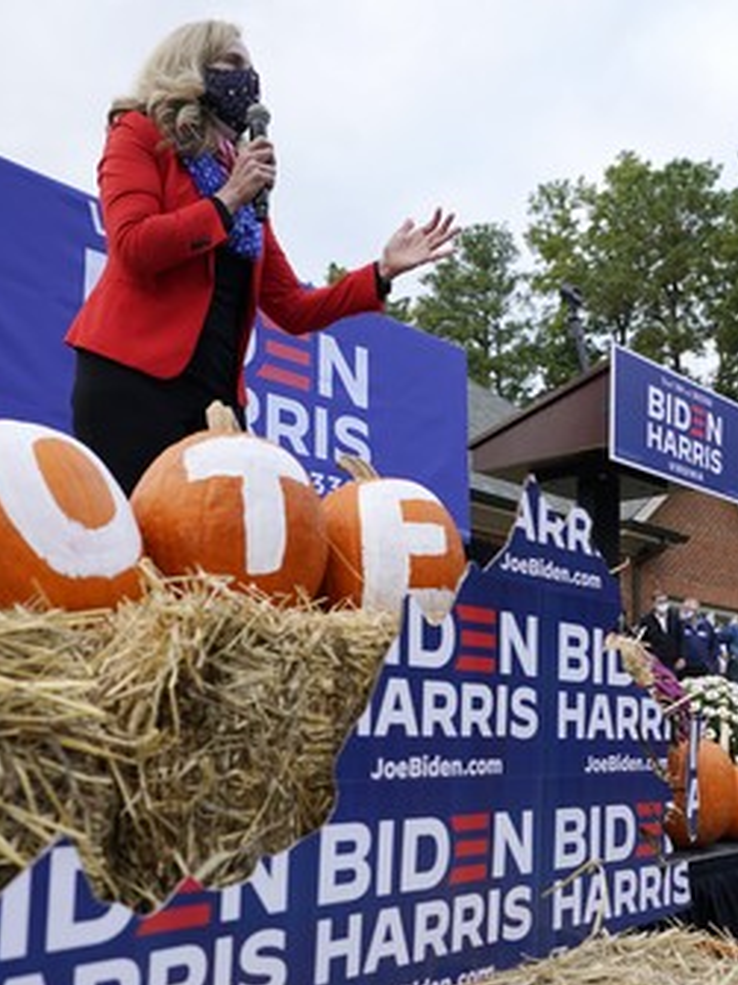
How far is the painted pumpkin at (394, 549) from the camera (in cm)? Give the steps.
Edge pixels: (362, 460), (362, 608)
True span ≈ 31.0 cm
Apparent span = 608 − 460 = 148 px
Focal length ≈ 1050 px
Depth = focal length × true span ÷ apparent span = 1050 × 31.0 ÷ 148 = 219.9 cm
